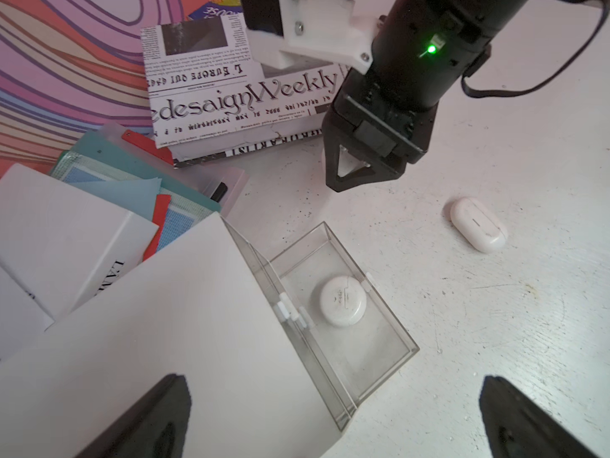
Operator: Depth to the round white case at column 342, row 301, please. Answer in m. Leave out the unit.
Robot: 0.292
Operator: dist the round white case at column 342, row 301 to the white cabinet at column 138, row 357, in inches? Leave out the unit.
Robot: 6.8
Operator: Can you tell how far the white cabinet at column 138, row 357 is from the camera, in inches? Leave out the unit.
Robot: 6.6
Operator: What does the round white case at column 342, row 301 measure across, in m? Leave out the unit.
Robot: 0.048
